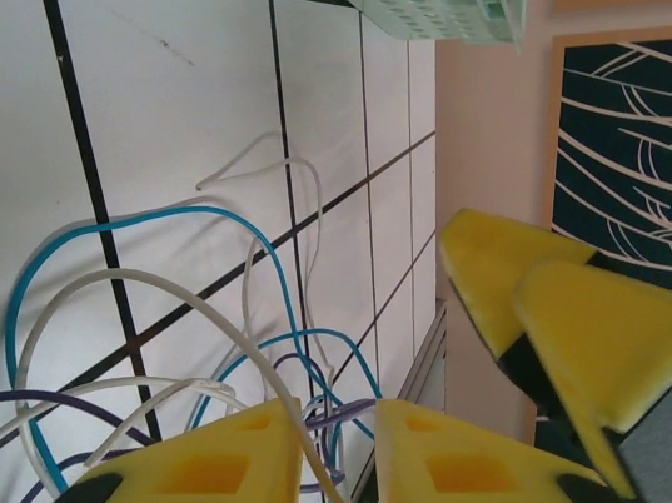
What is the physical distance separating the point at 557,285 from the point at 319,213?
0.472 ft

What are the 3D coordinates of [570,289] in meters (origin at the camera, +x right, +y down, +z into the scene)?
(0.056, 0.009, 0.118)

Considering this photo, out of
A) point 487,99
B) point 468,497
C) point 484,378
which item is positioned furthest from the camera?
point 484,378

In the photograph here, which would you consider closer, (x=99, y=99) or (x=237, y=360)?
(x=99, y=99)

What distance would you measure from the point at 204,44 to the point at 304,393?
16.8 centimetres

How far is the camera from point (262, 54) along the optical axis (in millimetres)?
188

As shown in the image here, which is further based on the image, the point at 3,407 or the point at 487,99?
the point at 487,99

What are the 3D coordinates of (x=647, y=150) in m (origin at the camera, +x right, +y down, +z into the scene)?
(0.293, -0.095, 0.463)

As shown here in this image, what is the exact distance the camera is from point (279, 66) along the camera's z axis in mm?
201

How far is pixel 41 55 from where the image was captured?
4.24 inches

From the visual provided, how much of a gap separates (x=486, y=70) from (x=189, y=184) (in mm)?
416

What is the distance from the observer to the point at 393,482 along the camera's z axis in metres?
0.066

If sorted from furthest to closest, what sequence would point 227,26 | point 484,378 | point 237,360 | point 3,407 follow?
1. point 484,378
2. point 237,360
3. point 227,26
4. point 3,407

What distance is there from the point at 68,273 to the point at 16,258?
14 millimetres

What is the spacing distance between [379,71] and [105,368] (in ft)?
0.819

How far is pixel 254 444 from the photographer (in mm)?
74

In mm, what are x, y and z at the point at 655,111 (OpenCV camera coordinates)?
(292, -128, 449)

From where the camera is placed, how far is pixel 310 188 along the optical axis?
23.7 cm

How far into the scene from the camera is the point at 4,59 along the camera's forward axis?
10.0 centimetres

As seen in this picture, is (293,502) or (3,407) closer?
(293,502)

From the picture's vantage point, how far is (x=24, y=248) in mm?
108

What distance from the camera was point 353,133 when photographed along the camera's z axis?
28.2 cm

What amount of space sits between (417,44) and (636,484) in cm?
35.3
